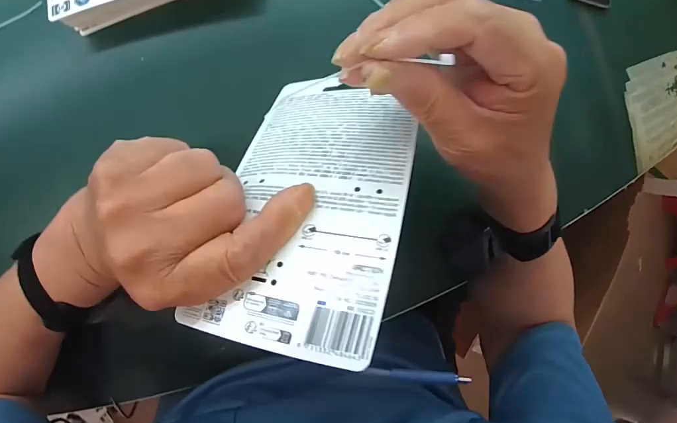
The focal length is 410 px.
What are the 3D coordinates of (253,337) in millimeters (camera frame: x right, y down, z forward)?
(-36, 55, 168)

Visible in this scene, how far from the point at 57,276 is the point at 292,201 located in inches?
6.25

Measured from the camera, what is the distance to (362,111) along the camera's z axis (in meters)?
0.229

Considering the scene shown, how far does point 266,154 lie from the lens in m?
0.227

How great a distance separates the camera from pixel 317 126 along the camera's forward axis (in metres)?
0.229

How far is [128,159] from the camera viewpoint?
17.0cm

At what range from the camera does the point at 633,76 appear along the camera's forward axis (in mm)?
398

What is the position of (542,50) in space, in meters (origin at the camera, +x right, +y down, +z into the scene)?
(0.086, -0.064, 0.144)

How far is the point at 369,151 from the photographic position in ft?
0.683

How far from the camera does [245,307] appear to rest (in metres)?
0.175

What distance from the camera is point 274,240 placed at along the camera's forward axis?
178 mm

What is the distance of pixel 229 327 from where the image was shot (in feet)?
0.569

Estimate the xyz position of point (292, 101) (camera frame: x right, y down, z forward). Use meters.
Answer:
(-0.029, -0.071, 0.256)
